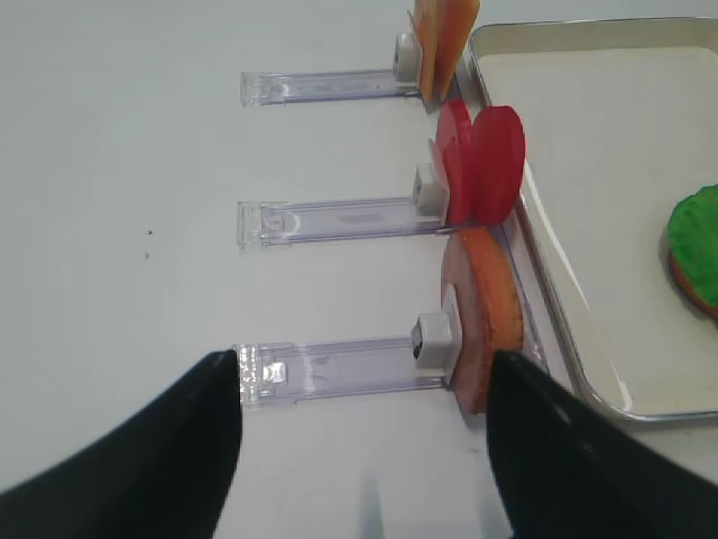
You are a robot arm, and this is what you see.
Tell me the sideways offset of the slice at pixel (475, 266) relative to the end effector.
Right: 5.6cm

The slice at pixel (475, 266): still ahead of the fingertips after they advance 30cm in the direction they face? (yes/no)
No

